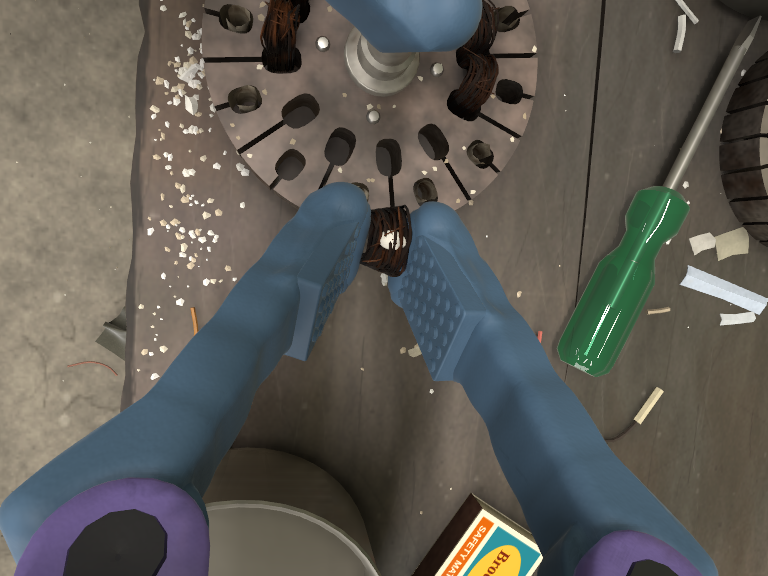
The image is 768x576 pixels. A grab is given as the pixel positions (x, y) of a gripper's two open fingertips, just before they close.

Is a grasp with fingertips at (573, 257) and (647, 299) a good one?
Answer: Yes

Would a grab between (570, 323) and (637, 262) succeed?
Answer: No

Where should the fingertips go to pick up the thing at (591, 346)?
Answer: [[523, 296], [660, 328]]

